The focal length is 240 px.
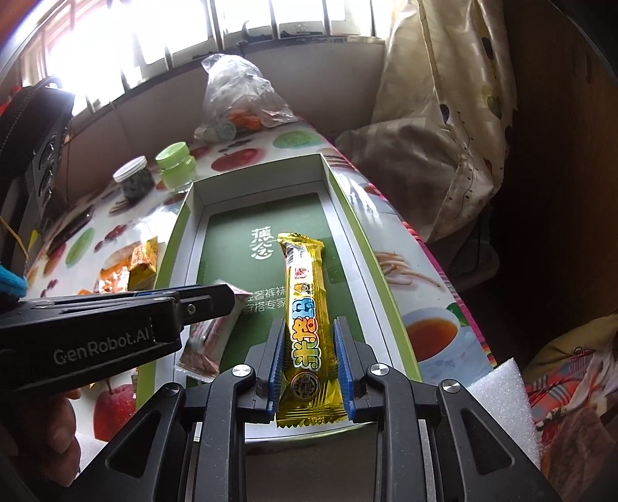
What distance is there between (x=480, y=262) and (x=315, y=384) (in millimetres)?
624

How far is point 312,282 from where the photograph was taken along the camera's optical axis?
0.133 m

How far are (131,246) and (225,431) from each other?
283 millimetres

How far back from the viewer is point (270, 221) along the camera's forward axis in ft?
0.726

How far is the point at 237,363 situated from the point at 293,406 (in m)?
0.056

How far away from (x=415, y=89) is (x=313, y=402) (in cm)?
68.2

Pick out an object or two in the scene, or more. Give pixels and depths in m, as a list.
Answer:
- long golden rice bar (309, 320): 0.114 m

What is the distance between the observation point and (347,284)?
164mm

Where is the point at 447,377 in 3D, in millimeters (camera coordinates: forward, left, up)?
(111, -82, -68)

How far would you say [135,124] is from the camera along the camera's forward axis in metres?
0.430

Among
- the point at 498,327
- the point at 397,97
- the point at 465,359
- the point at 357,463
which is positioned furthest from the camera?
the point at 498,327

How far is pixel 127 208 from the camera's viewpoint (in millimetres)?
316

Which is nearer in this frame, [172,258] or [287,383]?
[287,383]

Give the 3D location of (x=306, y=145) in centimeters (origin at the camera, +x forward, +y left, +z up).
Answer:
(34.8, 0.2, 18.8)

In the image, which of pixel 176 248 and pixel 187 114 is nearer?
pixel 176 248

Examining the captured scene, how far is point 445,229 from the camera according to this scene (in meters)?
0.441

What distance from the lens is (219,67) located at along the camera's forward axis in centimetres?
32.0

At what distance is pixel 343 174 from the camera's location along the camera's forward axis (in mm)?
270
